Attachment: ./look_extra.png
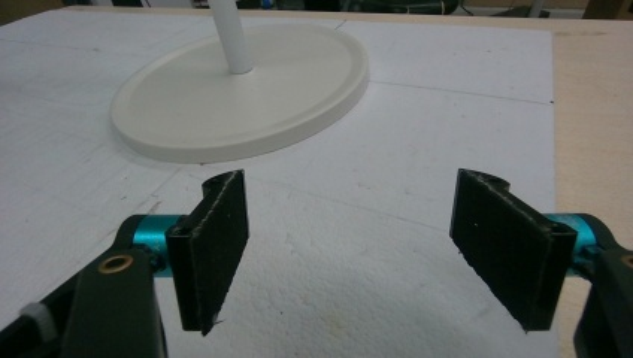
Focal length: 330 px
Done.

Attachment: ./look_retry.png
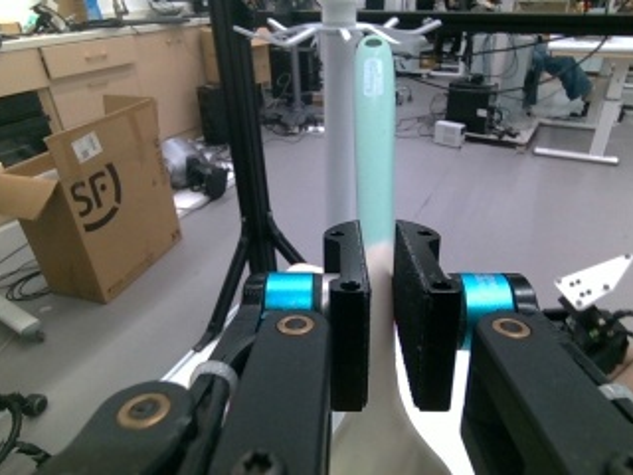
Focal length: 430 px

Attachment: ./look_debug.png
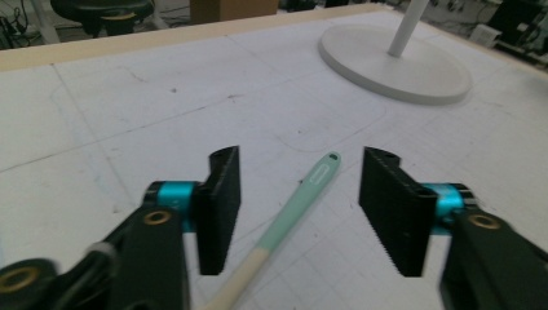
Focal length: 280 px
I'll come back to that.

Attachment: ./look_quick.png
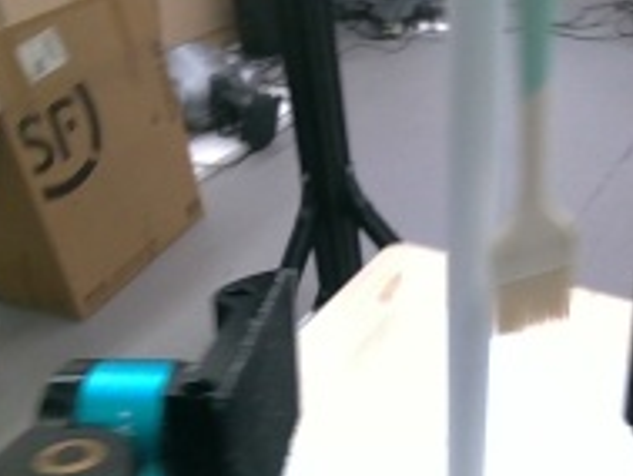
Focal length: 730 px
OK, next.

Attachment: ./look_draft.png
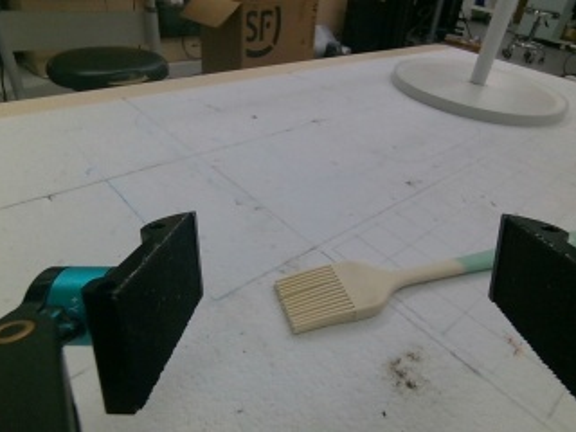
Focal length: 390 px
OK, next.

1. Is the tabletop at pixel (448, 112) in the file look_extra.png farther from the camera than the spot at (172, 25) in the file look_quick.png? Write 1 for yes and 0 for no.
0
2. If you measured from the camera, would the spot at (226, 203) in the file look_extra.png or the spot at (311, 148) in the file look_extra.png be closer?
The spot at (226, 203) in the file look_extra.png
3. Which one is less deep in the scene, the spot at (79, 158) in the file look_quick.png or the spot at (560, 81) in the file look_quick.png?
The spot at (79, 158) in the file look_quick.png
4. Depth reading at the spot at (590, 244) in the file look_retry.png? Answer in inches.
72.0 inches
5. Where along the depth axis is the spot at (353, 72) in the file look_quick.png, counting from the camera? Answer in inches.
114.6 inches
